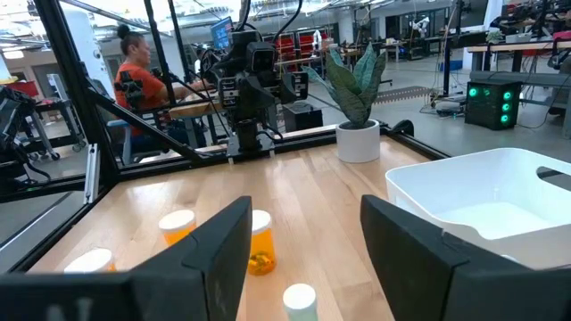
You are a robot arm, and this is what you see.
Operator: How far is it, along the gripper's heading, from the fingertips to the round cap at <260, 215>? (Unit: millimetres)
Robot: Still 220 millimeters.
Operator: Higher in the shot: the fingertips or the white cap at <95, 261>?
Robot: The fingertips are higher in the shot.
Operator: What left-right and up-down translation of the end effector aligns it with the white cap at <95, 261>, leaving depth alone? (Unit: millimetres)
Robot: Go 224 millimeters to the left and 164 millimeters down.
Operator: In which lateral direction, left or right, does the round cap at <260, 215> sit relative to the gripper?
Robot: That's left.
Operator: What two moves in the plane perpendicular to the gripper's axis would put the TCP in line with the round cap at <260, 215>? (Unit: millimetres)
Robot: Aligning the claw with the round cap at <260, 215> in the tool frame takes 42 millimeters to the left and 135 millimeters down.
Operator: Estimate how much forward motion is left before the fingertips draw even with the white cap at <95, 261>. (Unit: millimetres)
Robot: About 166 millimeters along the axis.
